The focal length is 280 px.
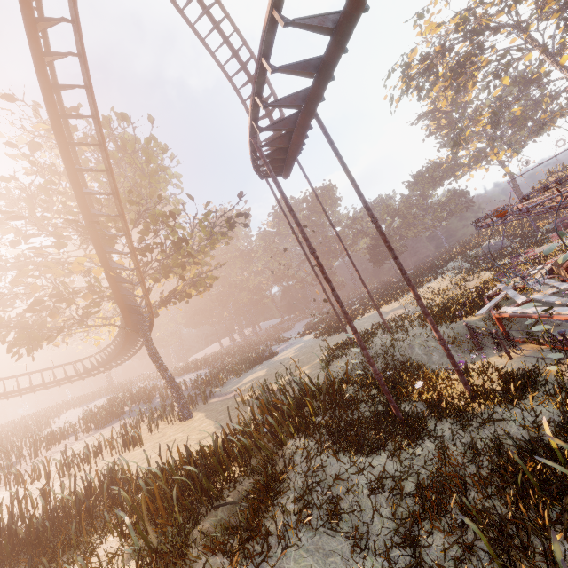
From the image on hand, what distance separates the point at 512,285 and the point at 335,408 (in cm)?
1004

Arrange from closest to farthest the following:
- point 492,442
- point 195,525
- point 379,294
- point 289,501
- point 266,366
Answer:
point 289,501, point 492,442, point 195,525, point 266,366, point 379,294

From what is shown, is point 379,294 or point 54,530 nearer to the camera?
point 54,530

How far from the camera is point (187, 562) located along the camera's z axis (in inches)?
190

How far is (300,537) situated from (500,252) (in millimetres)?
32612

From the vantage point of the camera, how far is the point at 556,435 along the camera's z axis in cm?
532

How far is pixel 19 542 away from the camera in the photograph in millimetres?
8242

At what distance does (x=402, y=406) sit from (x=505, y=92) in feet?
225

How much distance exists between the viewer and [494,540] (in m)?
4.47

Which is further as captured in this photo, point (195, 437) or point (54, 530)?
point (195, 437)

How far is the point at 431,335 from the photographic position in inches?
500

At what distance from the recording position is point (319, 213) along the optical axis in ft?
217

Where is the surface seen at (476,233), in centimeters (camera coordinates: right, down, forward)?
(3262, -851, 4822)

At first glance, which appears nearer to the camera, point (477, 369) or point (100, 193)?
point (477, 369)

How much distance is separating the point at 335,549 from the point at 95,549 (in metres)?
6.89

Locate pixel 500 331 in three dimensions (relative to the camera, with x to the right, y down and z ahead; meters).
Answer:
(8.37, 1.83, 10.96)

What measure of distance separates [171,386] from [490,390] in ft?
53.4

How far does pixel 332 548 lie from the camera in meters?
4.96

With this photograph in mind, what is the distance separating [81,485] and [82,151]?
1665 centimetres

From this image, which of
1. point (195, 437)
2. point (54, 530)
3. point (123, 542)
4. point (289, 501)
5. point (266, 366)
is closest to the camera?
point (289, 501)

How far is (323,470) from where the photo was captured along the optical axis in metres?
6.08

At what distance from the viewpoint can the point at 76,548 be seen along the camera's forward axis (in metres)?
7.74

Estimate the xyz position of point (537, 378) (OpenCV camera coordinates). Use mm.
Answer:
(6730, 2510, 7543)
